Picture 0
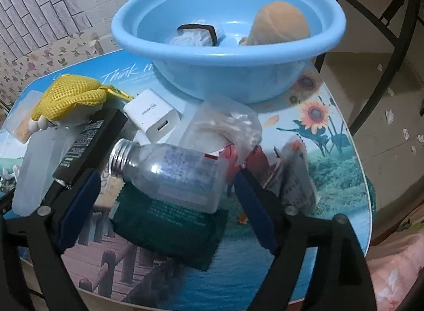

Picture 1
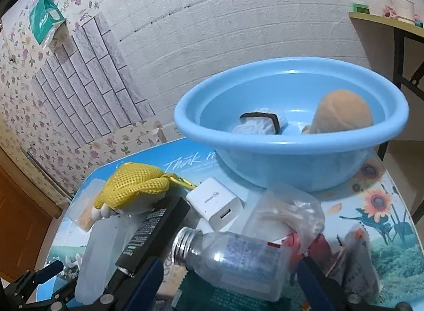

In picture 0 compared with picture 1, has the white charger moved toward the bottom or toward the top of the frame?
Toward the top
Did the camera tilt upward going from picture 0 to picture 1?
Yes
